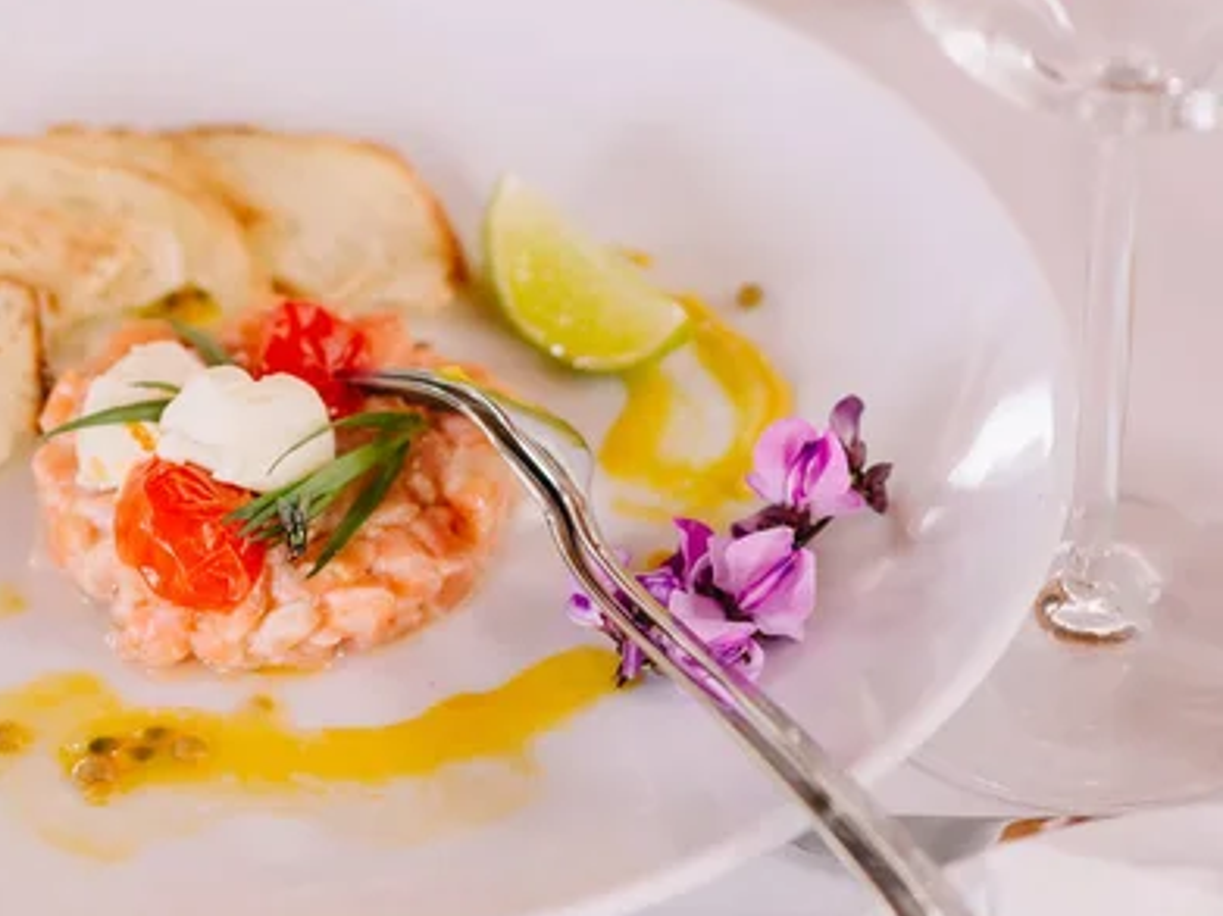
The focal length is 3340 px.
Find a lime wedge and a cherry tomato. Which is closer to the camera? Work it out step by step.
Lime wedge: at (573, 289), depth ≈ 63.5 cm
Cherry tomato: at (186, 536), depth ≈ 57.3 cm
Compare the depths: 57.3 < 63.5
Answer: cherry tomato
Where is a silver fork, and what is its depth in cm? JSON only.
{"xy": [711, 676], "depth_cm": 53.0}
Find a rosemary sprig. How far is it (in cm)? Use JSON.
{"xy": [333, 486], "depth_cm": 57.8}
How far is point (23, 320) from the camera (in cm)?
63.8
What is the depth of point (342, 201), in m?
0.668
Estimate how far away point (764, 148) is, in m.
0.663
